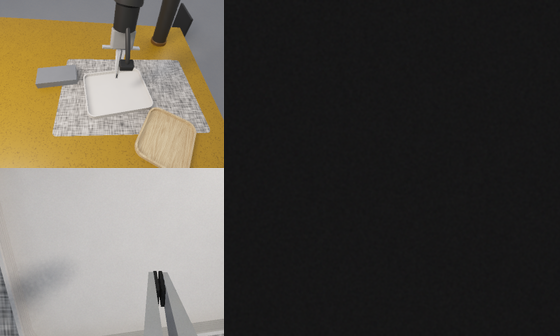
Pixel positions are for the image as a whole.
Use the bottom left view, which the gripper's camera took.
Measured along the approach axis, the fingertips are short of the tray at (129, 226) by 9.9 cm.
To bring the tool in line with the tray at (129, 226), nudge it left.
